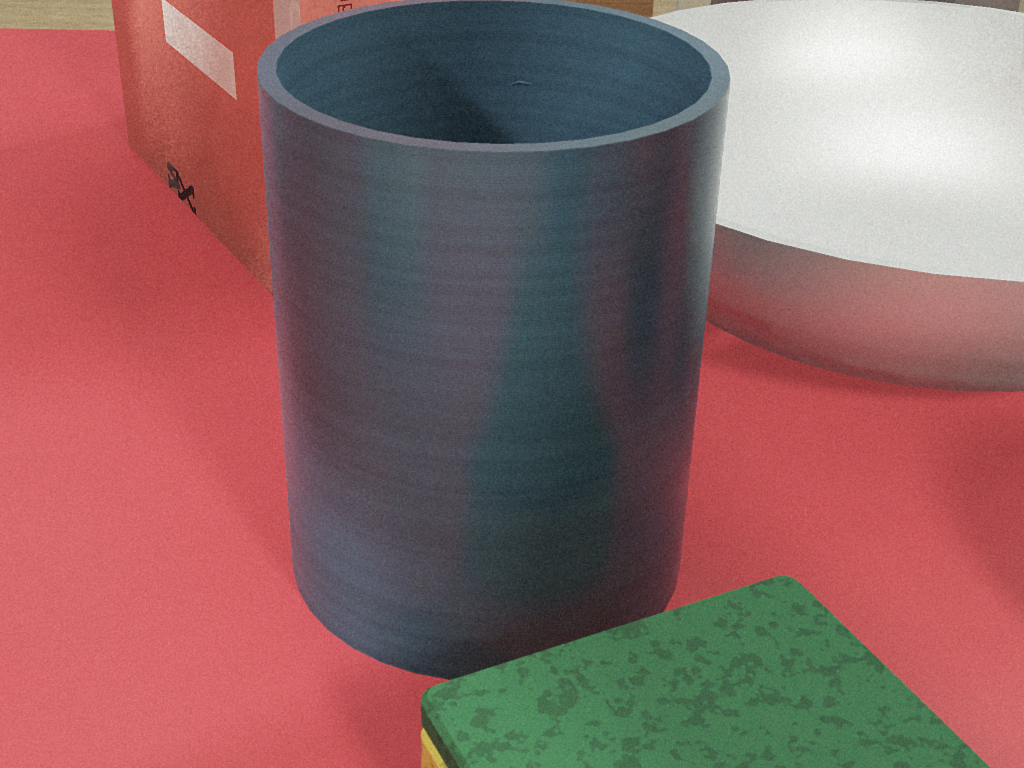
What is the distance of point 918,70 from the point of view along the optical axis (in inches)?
17.30

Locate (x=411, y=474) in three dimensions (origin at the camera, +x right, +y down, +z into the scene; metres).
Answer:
(-0.016, 0.015, 0.234)

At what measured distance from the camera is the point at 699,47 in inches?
9.65

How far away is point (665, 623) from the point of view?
0.23 m

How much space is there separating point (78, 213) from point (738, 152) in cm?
19.5

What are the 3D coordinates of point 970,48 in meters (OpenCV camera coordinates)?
(0.139, -0.102, 0.435)

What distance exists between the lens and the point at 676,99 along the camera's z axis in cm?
25.4

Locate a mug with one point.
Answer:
(488, 317)

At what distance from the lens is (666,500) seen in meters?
0.26

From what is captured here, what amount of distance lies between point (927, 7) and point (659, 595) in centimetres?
24.7

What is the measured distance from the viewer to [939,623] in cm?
27.1

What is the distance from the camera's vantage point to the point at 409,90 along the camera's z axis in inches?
10.67

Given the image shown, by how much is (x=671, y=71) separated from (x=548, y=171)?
0.06m

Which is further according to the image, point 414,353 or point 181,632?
point 181,632

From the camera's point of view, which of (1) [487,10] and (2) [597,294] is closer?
(2) [597,294]

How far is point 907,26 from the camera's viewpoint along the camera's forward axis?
43.8 centimetres

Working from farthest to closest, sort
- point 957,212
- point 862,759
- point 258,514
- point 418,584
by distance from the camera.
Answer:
point 957,212, point 258,514, point 418,584, point 862,759

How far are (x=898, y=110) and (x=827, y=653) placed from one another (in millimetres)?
259
